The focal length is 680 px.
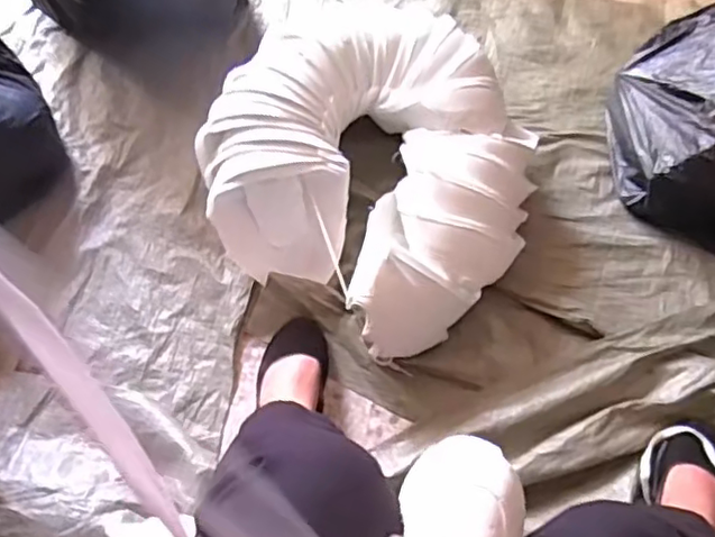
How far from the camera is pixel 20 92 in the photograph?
3.540 ft

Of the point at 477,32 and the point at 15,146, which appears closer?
the point at 15,146

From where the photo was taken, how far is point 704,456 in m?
0.810

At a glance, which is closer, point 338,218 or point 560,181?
point 338,218

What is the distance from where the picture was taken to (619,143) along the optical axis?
3.458ft

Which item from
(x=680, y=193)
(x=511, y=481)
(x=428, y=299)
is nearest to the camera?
(x=511, y=481)

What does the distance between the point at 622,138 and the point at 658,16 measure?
1.235 feet

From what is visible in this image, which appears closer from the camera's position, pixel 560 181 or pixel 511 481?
pixel 511 481

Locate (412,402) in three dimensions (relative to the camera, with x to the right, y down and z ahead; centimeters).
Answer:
(7.2, 17.7, 89.5)

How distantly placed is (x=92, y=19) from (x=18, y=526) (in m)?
0.812

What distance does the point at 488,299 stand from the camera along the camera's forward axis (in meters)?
0.969

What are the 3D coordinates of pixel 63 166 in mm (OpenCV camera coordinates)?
(-484, -167, 1115)

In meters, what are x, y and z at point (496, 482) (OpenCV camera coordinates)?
(0.079, 0.121, 0.384)

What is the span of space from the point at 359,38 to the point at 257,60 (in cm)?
15.6

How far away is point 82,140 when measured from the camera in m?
1.160

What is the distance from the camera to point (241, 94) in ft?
3.244

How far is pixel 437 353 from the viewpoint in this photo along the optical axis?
92.8 cm

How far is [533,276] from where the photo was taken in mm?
975

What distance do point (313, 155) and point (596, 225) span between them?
43.9 centimetres

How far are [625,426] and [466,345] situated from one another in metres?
0.223

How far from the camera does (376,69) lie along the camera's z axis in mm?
1012

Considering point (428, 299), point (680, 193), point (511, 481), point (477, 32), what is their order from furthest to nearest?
point (477, 32)
point (680, 193)
point (428, 299)
point (511, 481)

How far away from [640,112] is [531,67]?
24.4 cm
